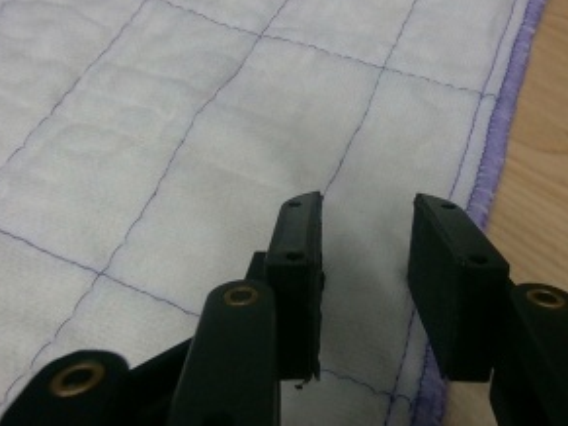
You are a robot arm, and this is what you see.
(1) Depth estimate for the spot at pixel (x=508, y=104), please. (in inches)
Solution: 5.3 inches
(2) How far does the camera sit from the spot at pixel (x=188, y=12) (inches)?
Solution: 6.5 inches
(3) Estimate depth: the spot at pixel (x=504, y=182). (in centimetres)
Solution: 12.2 centimetres
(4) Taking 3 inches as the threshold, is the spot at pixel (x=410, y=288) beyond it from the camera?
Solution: Yes
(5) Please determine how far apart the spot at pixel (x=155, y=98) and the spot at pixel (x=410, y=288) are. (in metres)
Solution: 0.102 metres
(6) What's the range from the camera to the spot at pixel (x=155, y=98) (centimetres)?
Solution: 14.5 centimetres
